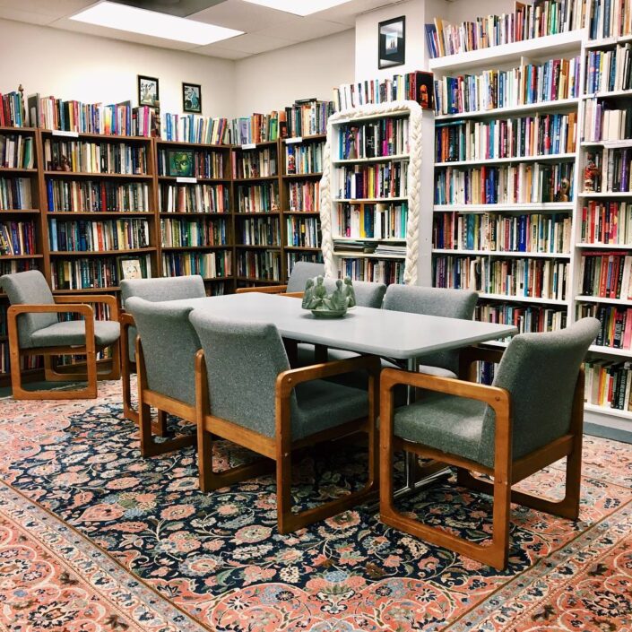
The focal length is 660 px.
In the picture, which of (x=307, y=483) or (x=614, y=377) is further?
(x=614, y=377)

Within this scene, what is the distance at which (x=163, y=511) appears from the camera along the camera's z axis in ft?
8.99

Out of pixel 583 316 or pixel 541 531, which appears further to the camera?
pixel 583 316

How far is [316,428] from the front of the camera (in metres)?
2.59

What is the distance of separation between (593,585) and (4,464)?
270 cm

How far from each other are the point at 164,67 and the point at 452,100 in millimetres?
3013

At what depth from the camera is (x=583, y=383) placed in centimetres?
250

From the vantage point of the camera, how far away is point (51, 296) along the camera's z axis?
4.82 meters

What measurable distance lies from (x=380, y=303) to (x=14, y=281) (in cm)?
251

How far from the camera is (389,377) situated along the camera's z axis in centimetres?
246

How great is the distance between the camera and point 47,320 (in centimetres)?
481

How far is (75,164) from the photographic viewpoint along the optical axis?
5258mm

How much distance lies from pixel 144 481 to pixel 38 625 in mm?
1090

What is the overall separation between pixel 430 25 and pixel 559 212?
1.59m

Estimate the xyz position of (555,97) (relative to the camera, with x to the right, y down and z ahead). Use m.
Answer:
(1.45, -1.32, 4.00)

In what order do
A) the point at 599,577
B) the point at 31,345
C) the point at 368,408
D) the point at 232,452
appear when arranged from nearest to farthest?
the point at 599,577
the point at 368,408
the point at 232,452
the point at 31,345

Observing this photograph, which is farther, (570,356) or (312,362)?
(312,362)

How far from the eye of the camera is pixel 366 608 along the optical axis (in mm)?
2047

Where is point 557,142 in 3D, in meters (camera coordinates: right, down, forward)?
(1.47, -1.06, 4.04)

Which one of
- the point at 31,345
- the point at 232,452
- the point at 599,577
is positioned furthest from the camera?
the point at 31,345

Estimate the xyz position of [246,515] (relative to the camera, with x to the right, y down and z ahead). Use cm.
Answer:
(-28, 81, 270)

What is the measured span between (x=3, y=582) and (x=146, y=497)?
0.74m

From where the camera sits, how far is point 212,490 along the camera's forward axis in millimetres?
2932
